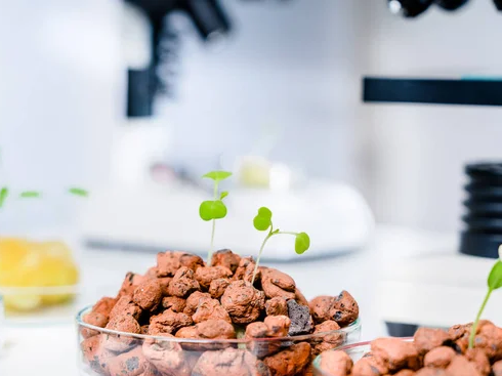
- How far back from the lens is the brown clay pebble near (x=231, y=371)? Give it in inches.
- 16.6 in
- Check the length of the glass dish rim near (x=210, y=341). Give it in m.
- 0.102 m
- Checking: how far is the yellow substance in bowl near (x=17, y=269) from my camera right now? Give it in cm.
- 58.7 cm
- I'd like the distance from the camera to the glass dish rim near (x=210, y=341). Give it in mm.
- 414 mm
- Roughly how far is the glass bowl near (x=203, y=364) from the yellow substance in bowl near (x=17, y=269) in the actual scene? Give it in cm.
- 19.0 cm
